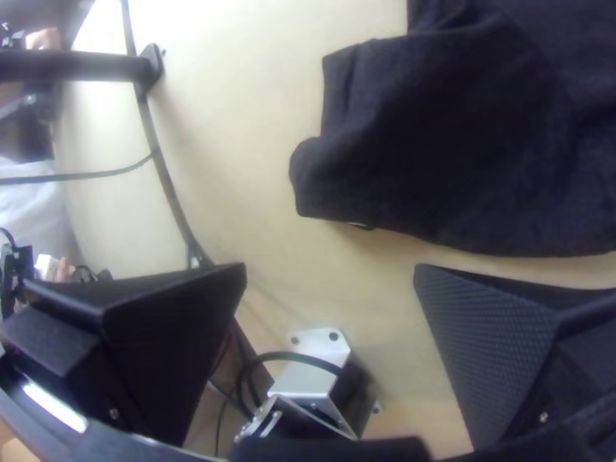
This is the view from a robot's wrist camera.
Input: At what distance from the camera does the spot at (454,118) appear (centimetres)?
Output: 13.2 centimetres.
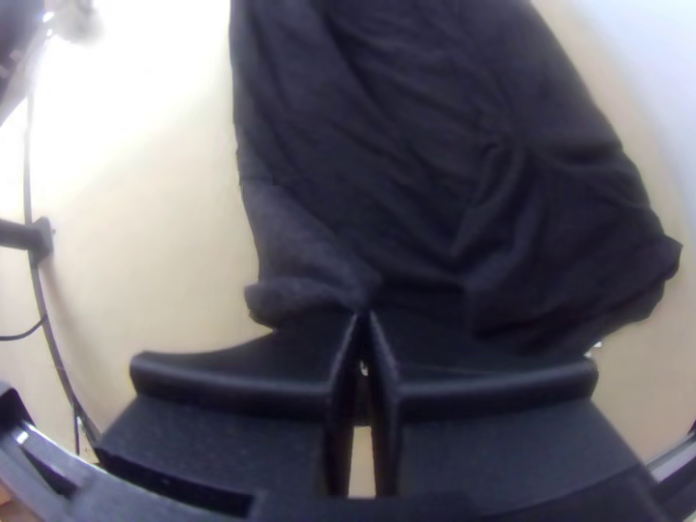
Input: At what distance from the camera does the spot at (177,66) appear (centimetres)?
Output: 26.9 centimetres.
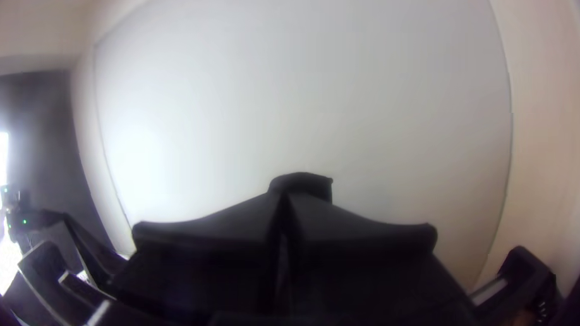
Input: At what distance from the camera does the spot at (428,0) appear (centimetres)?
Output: 38.3 centimetres.
